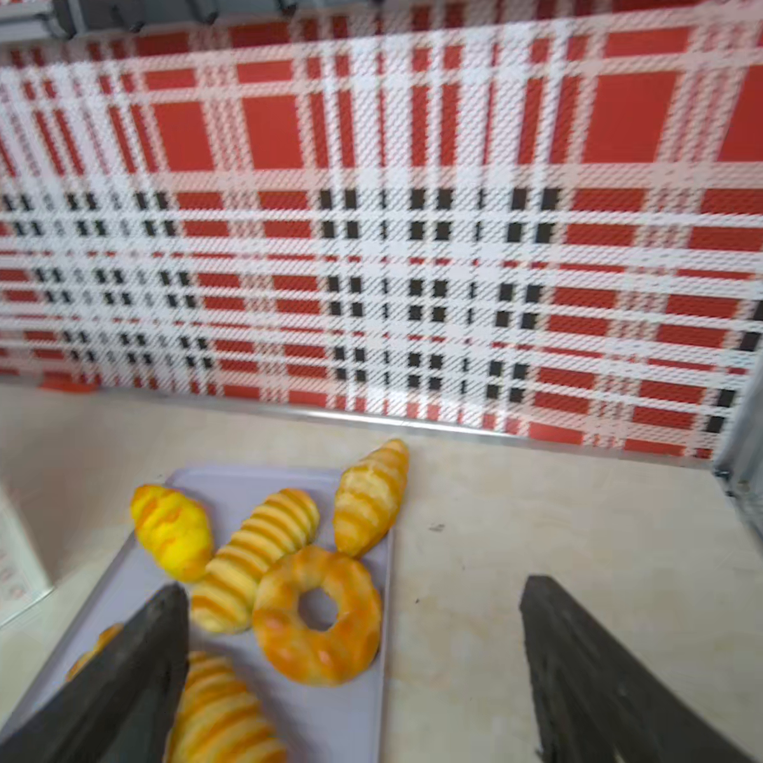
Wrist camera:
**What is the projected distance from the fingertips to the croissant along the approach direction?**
The forward offset of the croissant from the gripper's fingertips along the approach axis is 25.8 cm.

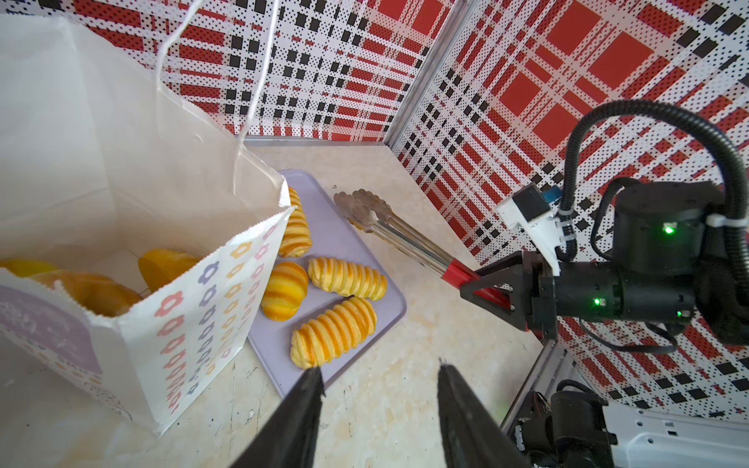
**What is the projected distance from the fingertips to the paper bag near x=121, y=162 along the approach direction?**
The forward offset of the paper bag near x=121, y=162 from the gripper's fingertips along the approach axis is 20.3 cm.

